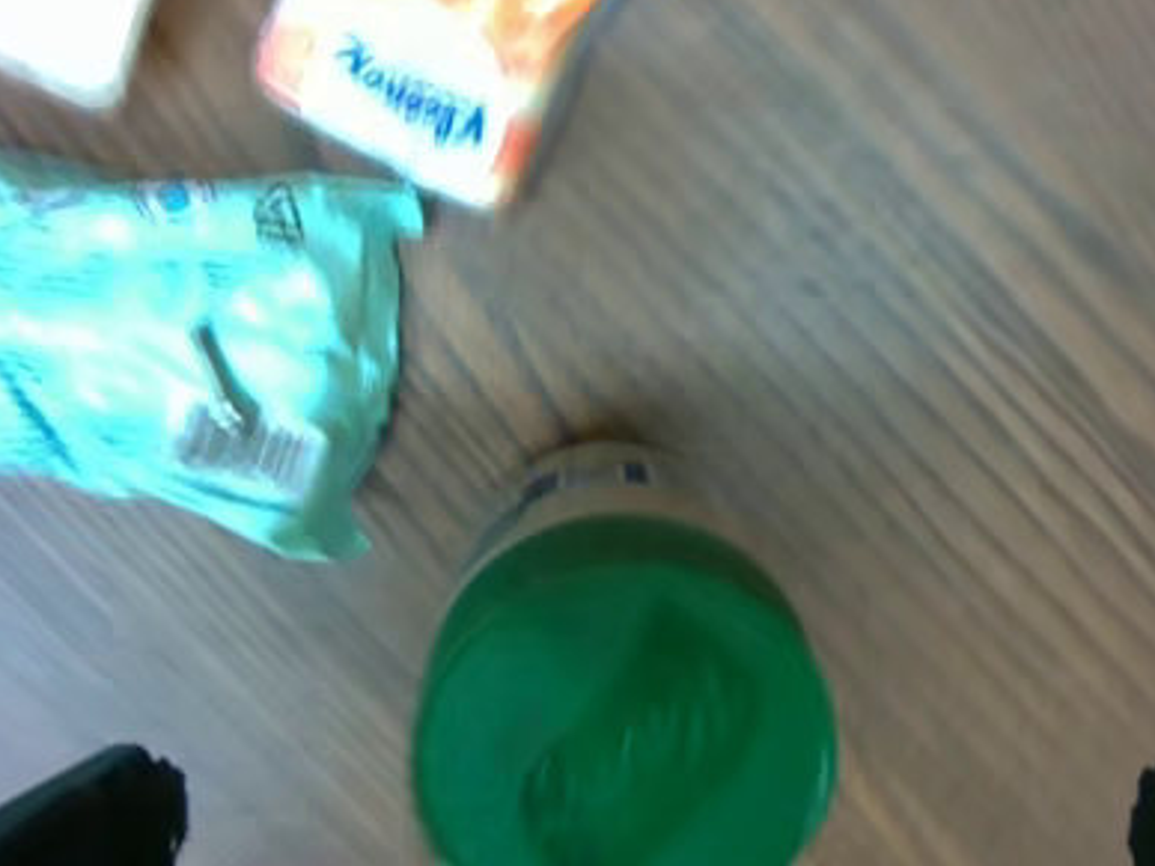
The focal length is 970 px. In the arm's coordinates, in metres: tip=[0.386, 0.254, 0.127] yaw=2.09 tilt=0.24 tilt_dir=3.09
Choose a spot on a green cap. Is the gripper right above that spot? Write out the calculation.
Green cap: at (629, 730)
Spot straight below the gripper: (634, 616)
Error right in the picture: about -0.001 m
Error up in the picture: about -0.016 m
Picture right, in the arm's axes = (cos(yaw), sin(yaw)) = (cos(2.09), sin(2.09)) = (-0.496, 0.868)
Picture up, in the arm's axes = (-sin(yaw), cos(yaw)) = (-0.868, -0.496)
Move = error right * picture right + error up * picture up = -0.001 * (-0.496, 0.868) + (-0.016) * (-0.868, -0.496) = (0.014, 0.007) m
Goal = tip + move = (0.386, 0.254) + (0.014, 0.007) = (0.400, 0.261) m
Distance to move = sqrt(0.014^2 + 0.007^2) = 0.016 m
Lined up (within 0.02 m)? 0.016 < 0.02, so yes
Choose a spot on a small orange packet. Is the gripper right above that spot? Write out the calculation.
Small orange packet: at (436, 16)
Spot straight below the gripper: (634, 616)
Error right in the picture: about -0.030 m
Error up in the picture: about 0.092 m
Picture right, in the arm's axes = (cos(yaw), sin(yaw)) = (cos(2.09), sin(2.09)) = (-0.496, 0.868)
Picture up, in the arm's axes = (-sin(yaw), cos(yaw)) = (-0.868, -0.496)
Move = error right * picture right + error up * picture up = -0.030 * (-0.496, 0.868) + 0.092 * (-0.868, -0.496) = (-0.065, -0.072) m
Goal = tip + move = (0.386, 0.254) + (-0.065, -0.072) = (0.321, 0.182) m
Distance to move = sqrt((-0.065)^2 + (-0.072)^2) = 0.097 m
Lined up (within 0.02 m)? 0.097 >= 0.02, so no
